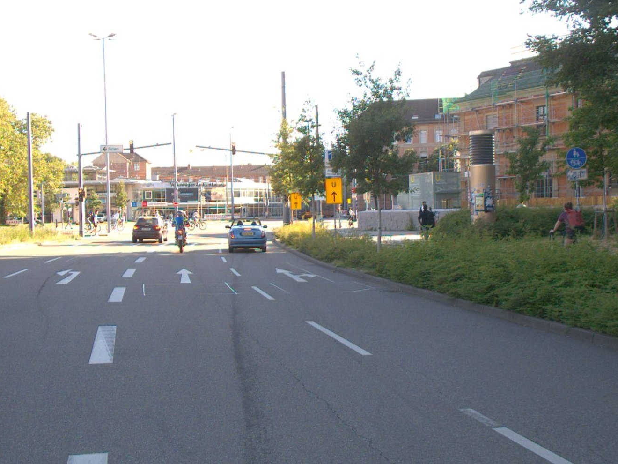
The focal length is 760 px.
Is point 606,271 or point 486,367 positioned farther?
point 606,271

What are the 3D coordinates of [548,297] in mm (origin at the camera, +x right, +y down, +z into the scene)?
(3432, 891, 11040)

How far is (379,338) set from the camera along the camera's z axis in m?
9.87

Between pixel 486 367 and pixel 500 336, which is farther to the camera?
pixel 500 336

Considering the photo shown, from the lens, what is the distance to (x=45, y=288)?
16.3 meters

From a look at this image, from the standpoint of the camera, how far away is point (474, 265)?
13.8m

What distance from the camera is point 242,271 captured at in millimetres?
21944

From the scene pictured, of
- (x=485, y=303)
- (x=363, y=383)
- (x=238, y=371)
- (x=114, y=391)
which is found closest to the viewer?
(x=114, y=391)

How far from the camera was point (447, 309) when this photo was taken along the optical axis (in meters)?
12.9

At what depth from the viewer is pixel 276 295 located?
15230 millimetres

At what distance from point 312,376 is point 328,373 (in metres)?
0.22

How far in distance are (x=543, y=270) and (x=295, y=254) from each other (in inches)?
766

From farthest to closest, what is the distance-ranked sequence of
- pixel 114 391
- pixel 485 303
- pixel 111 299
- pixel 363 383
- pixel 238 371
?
pixel 111 299 > pixel 485 303 > pixel 238 371 > pixel 363 383 > pixel 114 391

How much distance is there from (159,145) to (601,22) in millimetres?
42485

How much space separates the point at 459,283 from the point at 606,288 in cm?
309

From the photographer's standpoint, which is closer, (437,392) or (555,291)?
(437,392)

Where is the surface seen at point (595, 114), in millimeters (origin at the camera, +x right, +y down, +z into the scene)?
(3475, -1362, 9309)

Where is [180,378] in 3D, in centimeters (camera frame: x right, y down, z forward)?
(-125, 135, 731)

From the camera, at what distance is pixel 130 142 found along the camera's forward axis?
49979 mm

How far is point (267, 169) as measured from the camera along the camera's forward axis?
4476 cm

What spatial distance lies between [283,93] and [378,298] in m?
38.9

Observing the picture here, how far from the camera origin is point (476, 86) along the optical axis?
239 ft

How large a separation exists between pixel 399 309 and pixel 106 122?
48.0m
